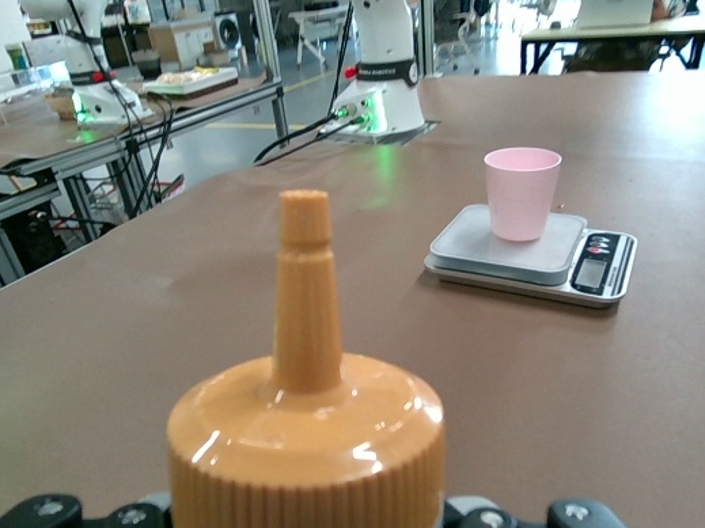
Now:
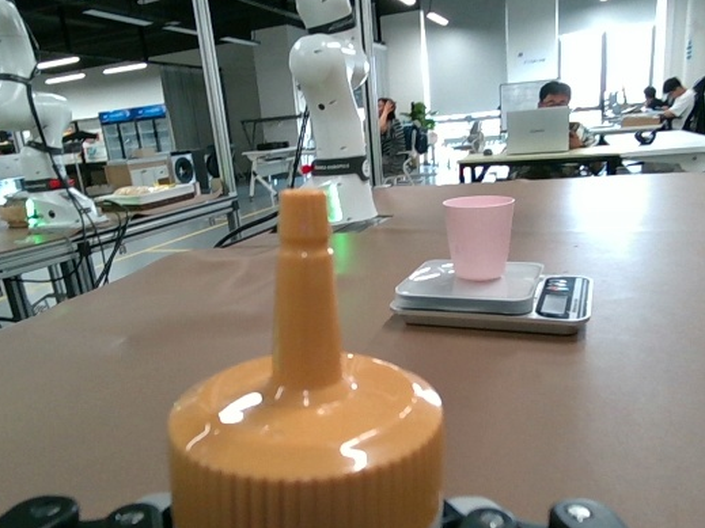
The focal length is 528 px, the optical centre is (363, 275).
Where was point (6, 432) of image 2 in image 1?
[73, 385]
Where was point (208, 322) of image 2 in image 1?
[249, 263]
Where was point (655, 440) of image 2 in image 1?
[662, 453]
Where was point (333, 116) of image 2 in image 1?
[379, 14]
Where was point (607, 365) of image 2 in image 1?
[633, 353]
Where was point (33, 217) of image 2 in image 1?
[81, 112]
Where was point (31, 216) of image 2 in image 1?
[79, 111]
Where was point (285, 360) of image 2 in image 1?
moved
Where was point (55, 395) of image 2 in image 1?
[112, 345]
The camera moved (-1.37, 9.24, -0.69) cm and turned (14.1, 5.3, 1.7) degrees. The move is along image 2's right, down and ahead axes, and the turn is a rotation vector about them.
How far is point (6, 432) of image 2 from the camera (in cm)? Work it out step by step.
In image 1: (73, 385)
Lens distortion: small
Without the rotation = (73, 385) rotated by (-14.1, -5.3, -1.7) degrees = (-20, 554)
Shift in y = 554 - 432 = 122 px
Pixels from centre = 554 - 275 = 279 px
Depth = (focal length * move down - pixels from centre * move ahead) / shift = (528 * 9.24 - 279 * (-0.69)) / 122 = (4878.72 - (-192.51)) / 122 = 5071.23 / 122 = 41.6 cm
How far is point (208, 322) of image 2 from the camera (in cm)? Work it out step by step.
In image 1: (249, 263)
Lens distortion: small
Without the rotation = (249, 263) rotated by (-14.1, -5.3, -1.7) degrees = (194, 401)
Shift in y = 401 - 322 = 79 px
Pixels from centre = 401 - 275 = 126 px
Depth = (focal length * move down - pixels from centre * move ahead) / shift = (528 * 9.24 - 126 * (-0.69)) / 79 = (4878.72 - (-86.94)) / 79 = 4965.66 / 79 = 62.9 cm
